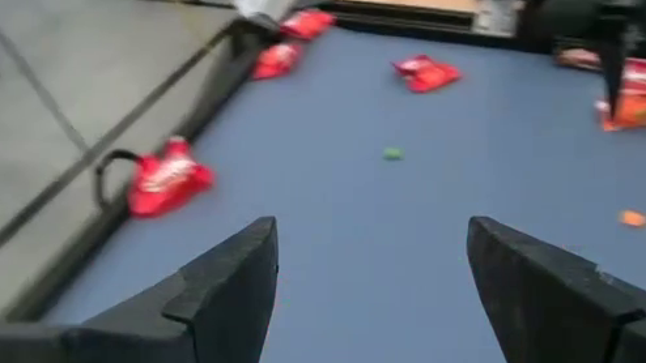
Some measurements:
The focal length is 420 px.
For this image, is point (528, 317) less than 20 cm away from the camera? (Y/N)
Y
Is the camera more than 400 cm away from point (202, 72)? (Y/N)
N
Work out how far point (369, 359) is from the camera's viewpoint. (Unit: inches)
12.1 in
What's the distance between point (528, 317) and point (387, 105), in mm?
457 mm
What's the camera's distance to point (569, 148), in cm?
44.4 cm
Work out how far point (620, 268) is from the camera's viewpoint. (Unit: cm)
34.2 cm
